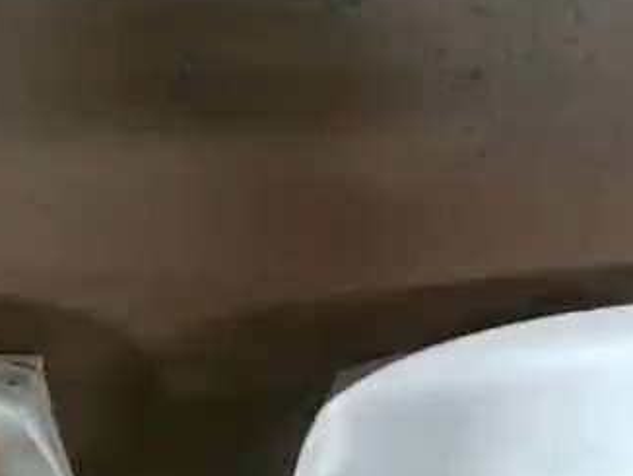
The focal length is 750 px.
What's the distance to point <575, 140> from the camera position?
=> 16.9 cm.
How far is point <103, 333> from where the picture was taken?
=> 17.2 cm.
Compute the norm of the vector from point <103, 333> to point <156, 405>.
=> 2.2 cm.
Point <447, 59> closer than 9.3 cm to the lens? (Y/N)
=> N.
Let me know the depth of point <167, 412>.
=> 17.9 cm.
